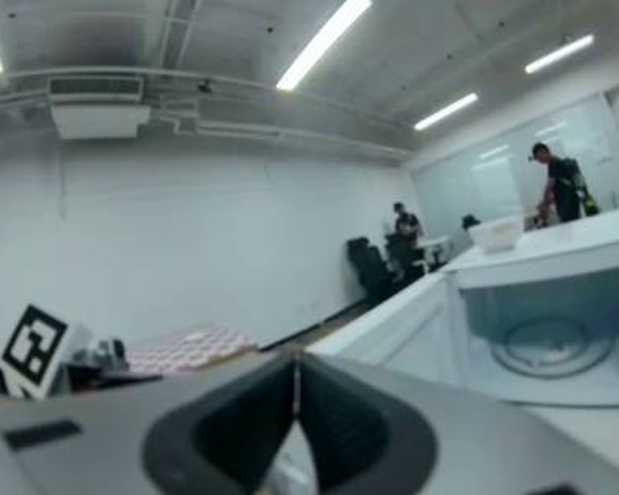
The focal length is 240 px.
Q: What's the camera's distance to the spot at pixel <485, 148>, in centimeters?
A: 420.9 centimeters.
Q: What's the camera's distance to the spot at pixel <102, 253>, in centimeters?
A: 215.4 centimeters.
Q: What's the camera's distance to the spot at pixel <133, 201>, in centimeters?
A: 242.7 centimeters.
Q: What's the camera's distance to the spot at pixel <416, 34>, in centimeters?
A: 279.7 centimeters.
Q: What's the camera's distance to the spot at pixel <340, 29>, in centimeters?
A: 164.3 centimeters.
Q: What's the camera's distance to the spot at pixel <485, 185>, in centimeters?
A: 430.8 centimeters.
